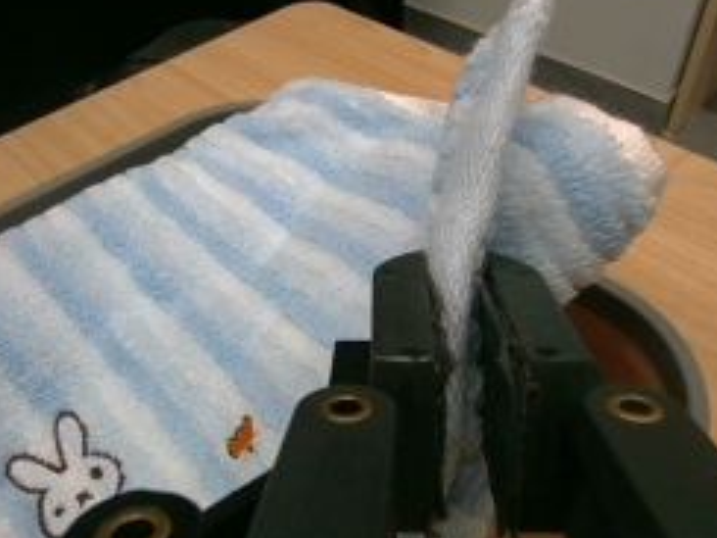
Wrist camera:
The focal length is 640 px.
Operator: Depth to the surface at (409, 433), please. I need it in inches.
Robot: 3.0 inches
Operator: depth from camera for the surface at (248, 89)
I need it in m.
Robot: 0.409 metres
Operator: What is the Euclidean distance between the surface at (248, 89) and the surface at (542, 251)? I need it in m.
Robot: 0.329 metres
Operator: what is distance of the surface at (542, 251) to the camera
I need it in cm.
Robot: 11.7 centimetres
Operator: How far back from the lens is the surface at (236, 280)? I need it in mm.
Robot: 154 millimetres
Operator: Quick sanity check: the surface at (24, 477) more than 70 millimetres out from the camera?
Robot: yep
